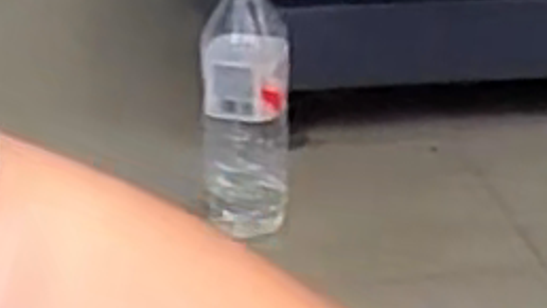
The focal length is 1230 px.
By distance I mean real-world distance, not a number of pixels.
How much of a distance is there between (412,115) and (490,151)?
0.262 feet

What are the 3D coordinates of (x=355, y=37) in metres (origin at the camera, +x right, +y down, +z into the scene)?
(0.073, -0.105, 1.107)

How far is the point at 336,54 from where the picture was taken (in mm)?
1120

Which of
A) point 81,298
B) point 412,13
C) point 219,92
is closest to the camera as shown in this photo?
point 81,298

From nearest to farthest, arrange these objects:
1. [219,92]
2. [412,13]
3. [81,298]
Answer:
[81,298]
[219,92]
[412,13]

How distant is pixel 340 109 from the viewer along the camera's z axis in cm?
115.2

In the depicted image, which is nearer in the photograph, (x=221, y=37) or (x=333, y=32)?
(x=221, y=37)

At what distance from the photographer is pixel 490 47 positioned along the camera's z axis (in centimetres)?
114.1

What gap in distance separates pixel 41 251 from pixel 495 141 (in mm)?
927

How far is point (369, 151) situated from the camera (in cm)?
114.7

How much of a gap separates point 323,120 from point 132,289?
0.908 m

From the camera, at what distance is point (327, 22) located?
3.613ft

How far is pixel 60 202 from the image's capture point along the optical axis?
275 millimetres

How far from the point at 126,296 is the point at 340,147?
0.894m

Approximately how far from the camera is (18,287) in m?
0.254

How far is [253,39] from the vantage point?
949 mm

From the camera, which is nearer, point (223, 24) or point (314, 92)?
point (223, 24)

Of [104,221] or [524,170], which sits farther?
[524,170]

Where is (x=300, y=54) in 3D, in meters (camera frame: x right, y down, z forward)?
(0.024, -0.091, 1.122)

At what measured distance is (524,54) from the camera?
1.153m

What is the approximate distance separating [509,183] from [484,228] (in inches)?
3.93

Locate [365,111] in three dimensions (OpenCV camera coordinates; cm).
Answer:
(8.6, -4.0, 116.1)
